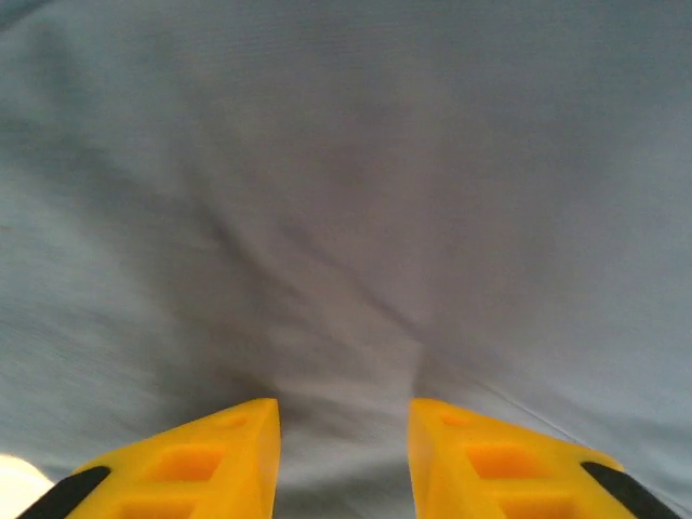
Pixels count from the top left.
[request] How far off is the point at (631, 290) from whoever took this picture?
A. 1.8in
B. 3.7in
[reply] B
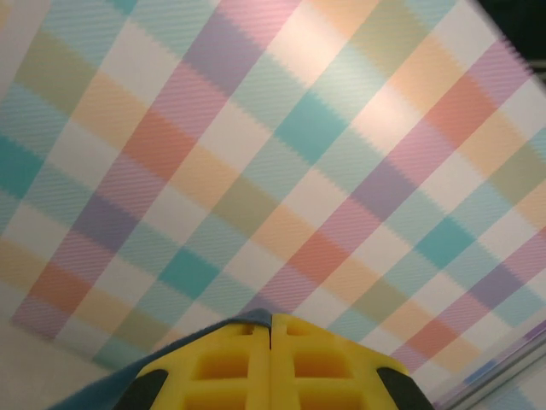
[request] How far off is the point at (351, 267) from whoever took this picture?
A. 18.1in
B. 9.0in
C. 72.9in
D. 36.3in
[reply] A
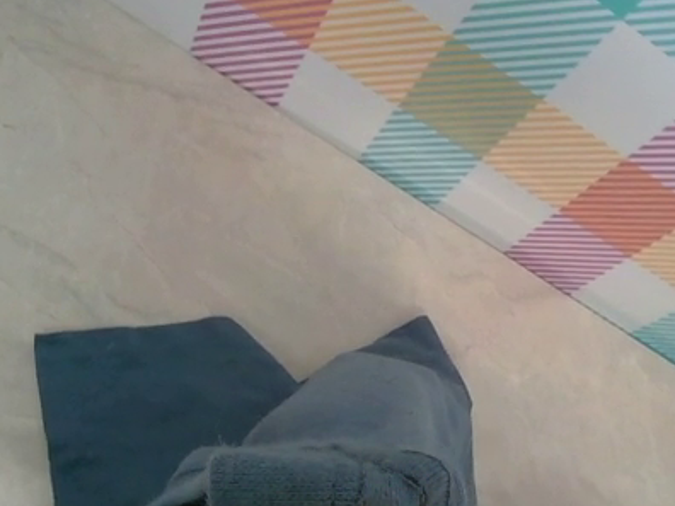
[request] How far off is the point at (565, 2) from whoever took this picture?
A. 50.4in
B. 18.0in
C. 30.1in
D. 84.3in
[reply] B
